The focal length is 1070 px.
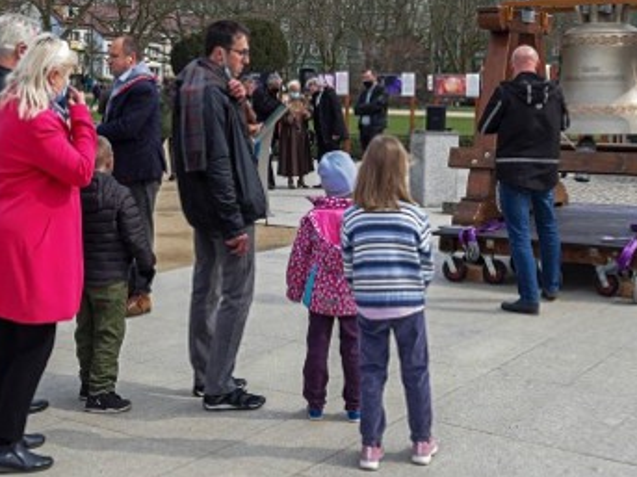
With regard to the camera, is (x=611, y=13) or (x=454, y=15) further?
(x=454, y=15)

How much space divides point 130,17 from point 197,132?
3979 centimetres

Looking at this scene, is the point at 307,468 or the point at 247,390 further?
the point at 247,390

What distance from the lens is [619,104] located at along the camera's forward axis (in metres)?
8.01

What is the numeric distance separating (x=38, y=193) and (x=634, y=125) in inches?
206

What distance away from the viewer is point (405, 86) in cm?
2154

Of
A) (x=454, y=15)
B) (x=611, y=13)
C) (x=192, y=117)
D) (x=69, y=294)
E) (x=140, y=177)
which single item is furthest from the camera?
(x=454, y=15)

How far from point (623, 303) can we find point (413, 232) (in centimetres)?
377

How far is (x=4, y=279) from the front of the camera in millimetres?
3969

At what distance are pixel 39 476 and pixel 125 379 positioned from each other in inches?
57.2

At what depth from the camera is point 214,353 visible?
5.07 m

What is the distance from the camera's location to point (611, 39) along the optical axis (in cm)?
808

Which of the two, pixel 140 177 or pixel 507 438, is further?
pixel 140 177

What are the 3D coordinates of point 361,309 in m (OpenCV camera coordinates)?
(0.17, 0.28, 4.31)

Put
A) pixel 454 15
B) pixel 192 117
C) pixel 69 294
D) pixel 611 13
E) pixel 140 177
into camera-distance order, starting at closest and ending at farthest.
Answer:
1. pixel 69 294
2. pixel 192 117
3. pixel 140 177
4. pixel 611 13
5. pixel 454 15

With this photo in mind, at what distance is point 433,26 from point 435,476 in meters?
55.2

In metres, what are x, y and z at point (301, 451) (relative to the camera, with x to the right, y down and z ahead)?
(-0.07, 0.87, 4.54)

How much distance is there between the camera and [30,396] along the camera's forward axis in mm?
4202

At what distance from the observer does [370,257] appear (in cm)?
426

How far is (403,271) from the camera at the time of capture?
167 inches

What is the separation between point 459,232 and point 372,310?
165 inches

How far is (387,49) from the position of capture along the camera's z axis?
58642 mm

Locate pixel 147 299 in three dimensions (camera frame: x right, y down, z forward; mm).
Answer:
(-1058, 374, 6693)
